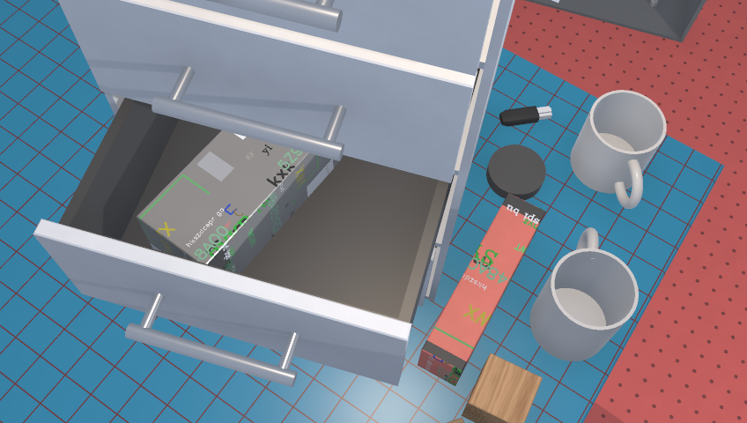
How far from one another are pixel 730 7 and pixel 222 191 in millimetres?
1882

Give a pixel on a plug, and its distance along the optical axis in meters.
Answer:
(524, 115), 0.849 meters

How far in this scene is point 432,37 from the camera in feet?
1.365

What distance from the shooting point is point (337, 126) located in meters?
0.490

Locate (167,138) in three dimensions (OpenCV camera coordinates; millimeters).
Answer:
(-176, -62, 684)

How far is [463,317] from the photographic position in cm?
70.5

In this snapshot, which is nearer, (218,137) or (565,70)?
(218,137)

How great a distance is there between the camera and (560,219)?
2.646ft

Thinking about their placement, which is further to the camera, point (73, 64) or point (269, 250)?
point (73, 64)

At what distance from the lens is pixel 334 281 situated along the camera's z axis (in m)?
0.632

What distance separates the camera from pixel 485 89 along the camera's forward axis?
0.460m

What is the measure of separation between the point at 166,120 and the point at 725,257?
1.442 metres

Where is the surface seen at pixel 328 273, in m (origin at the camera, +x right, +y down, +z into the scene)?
(-0.036, 0.049, 0.635)

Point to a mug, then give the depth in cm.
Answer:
(622, 130), 83.8 cm

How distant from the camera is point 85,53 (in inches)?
20.78

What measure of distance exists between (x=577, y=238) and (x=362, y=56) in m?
0.422

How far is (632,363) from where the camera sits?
1.634 meters

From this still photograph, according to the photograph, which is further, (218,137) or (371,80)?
(218,137)

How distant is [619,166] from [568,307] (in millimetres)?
145
